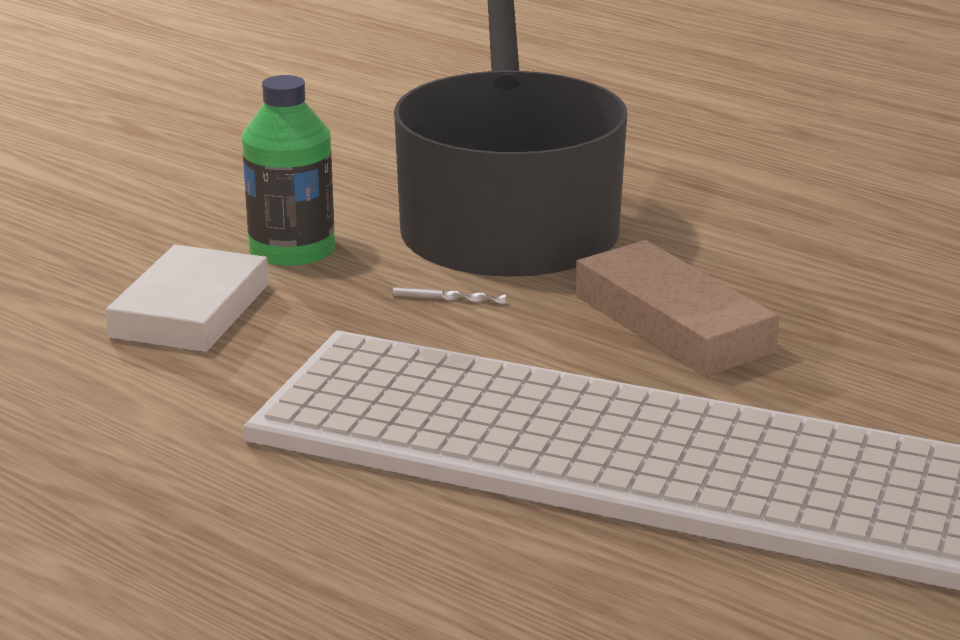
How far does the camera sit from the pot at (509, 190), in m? 1.242 meters.
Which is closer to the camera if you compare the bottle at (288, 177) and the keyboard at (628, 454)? The keyboard.
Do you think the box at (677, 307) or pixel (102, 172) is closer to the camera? The box at (677, 307).
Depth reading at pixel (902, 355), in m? 1.171 meters.
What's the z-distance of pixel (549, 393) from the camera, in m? 1.098 meters.
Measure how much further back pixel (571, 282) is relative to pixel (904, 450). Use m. 0.233 meters.
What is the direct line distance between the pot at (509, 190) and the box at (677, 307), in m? 0.154 meters.
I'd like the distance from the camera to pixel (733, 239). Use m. 1.331 meters.
